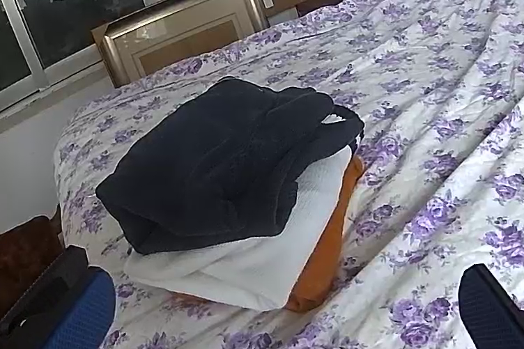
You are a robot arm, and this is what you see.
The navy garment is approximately 22.0 centimetres in width.
